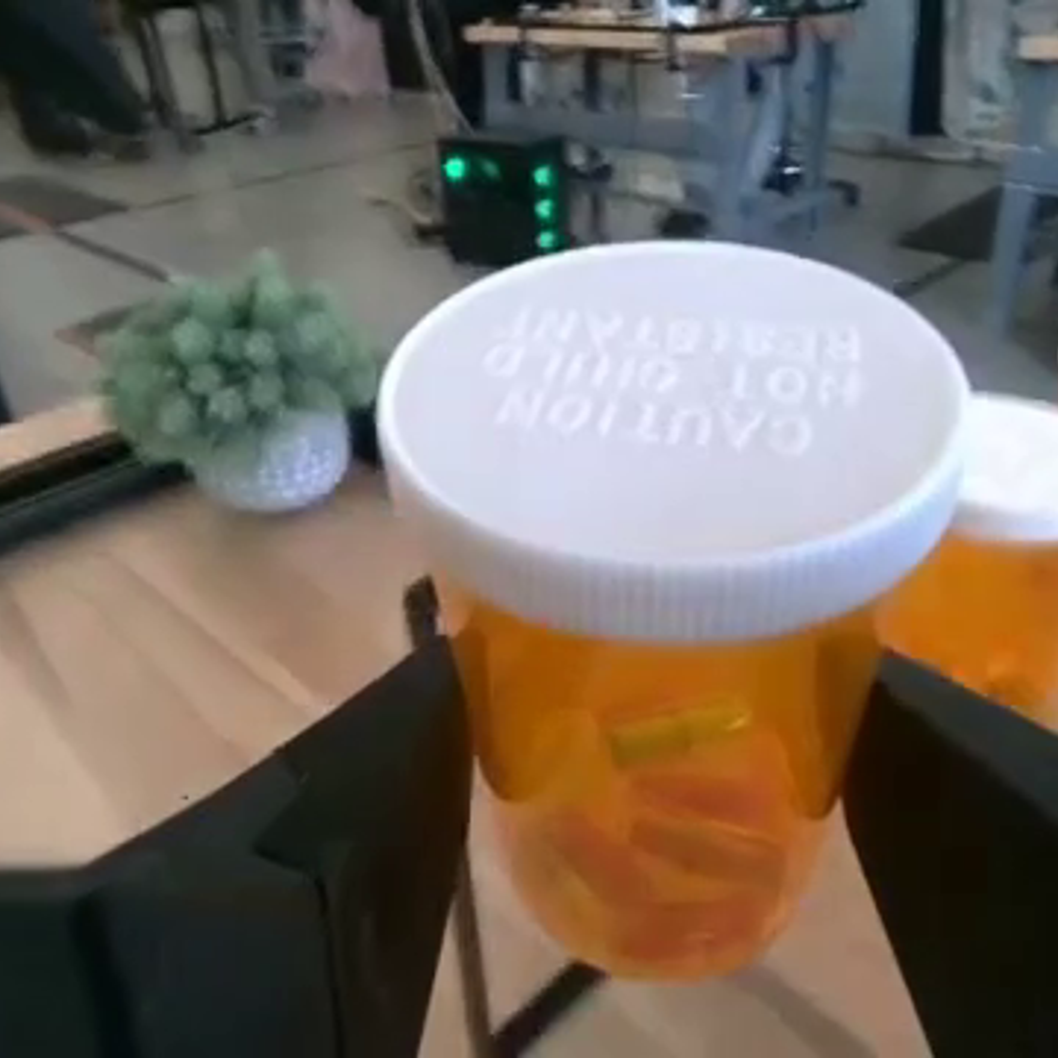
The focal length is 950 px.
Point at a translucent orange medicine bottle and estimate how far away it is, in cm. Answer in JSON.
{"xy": [671, 407], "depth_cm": 7.6}
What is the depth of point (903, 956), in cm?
8.7
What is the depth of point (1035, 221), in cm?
295.0
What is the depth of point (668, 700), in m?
0.07
